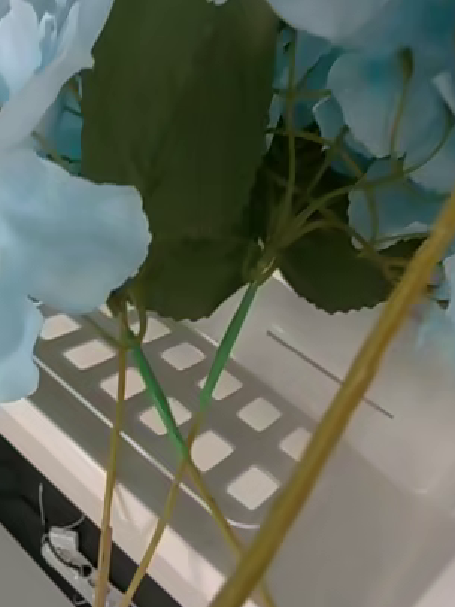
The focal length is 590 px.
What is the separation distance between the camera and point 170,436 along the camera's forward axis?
0.231 m

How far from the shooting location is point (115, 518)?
0.228 metres

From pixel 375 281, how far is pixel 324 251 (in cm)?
2.7

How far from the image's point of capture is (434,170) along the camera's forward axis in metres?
0.176

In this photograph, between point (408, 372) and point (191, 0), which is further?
point (408, 372)

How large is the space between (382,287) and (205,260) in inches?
2.81

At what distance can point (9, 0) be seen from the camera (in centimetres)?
18.8

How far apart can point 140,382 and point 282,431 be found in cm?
7.0

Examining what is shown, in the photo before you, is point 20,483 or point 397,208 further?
point 20,483

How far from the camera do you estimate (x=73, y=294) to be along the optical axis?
0.135 metres

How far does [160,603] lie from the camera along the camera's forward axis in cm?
155.0

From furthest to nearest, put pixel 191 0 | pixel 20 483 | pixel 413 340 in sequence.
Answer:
1. pixel 20 483
2. pixel 413 340
3. pixel 191 0

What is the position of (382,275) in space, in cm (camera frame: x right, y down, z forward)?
(5.8, -1.0, 21.9)

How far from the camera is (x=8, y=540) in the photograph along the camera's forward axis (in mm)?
1866

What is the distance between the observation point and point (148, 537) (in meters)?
0.217

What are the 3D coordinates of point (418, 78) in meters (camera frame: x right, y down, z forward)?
(0.054, -0.063, 0.167)

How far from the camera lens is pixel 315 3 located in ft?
0.531

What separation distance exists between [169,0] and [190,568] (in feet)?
0.605

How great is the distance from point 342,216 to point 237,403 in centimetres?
11.4

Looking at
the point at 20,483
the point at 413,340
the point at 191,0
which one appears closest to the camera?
the point at 191,0

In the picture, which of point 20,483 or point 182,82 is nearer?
point 182,82

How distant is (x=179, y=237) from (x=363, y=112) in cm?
7.4

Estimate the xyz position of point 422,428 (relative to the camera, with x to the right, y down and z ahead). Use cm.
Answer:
(8.6, 5.6, 25.1)
